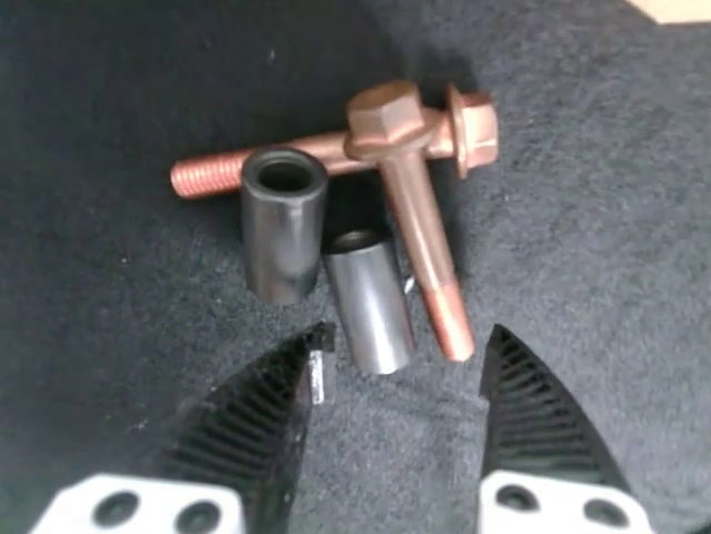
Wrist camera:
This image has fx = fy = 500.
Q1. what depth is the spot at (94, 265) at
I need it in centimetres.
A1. approximately 13.5 centimetres

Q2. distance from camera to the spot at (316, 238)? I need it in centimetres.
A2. approximately 11.6 centimetres

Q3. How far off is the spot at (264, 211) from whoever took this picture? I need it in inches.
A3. approximately 4.2 inches

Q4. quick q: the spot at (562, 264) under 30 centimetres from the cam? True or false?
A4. true

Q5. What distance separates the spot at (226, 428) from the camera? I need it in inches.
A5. approximately 3.6 inches

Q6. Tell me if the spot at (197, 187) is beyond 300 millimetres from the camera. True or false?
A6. false

